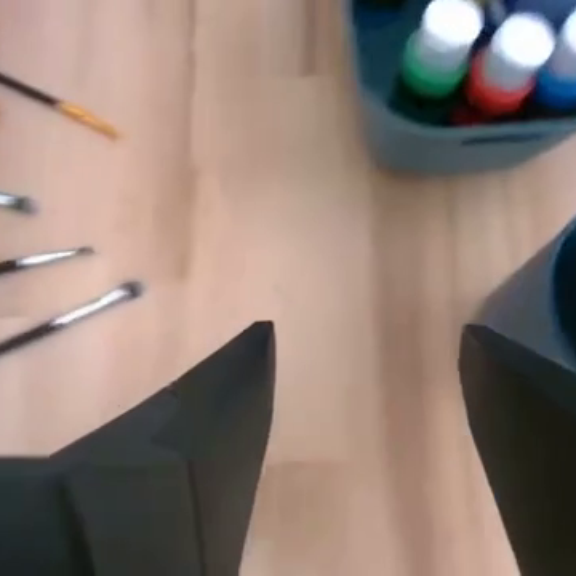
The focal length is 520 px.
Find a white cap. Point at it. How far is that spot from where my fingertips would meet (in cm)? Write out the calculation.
Where the fingertips would meet: pixel (377, 378), depth ≈ 10.9 cm
White cap: pixel (520, 48), depth ≈ 23.5 cm
Forward = object depth - fingertip depth = 23.5 - 10.9 = 12.6 cm
Right of the fingertips ≈ 7.8 cm
Down from the fingertips ≈ -12.9 cm
Straight-line distance = √(forward² + right² + down²) = √(12.6² + 7.8² + (-12.9)²) = 19.6 cm
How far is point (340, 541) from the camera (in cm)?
28.3
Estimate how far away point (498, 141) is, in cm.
26.9
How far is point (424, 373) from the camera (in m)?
0.305
